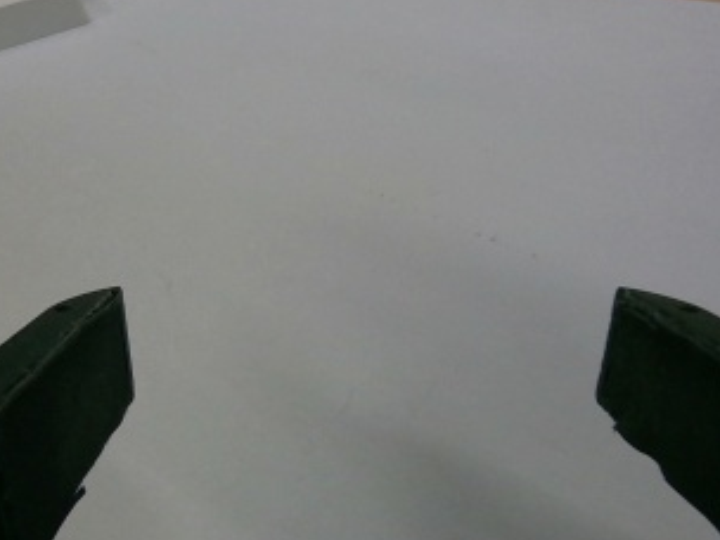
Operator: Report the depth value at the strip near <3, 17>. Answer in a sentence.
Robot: The range from the camera to the strip near <3, 17> is 0.296 metres.
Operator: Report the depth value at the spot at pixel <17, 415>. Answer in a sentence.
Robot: The range from the camera to the spot at pixel <17, 415> is 0.058 metres.
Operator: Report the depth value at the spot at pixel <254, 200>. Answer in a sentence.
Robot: The range from the camera to the spot at pixel <254, 200> is 0.207 metres.
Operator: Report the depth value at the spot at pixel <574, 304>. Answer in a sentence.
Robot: The range from the camera to the spot at pixel <574, 304> is 0.171 metres.
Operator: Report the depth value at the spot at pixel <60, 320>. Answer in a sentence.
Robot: The range from the camera to the spot at pixel <60, 320> is 0.074 metres.
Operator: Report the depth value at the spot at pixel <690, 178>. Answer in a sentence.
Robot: The range from the camera to the spot at pixel <690, 178> is 0.211 metres.
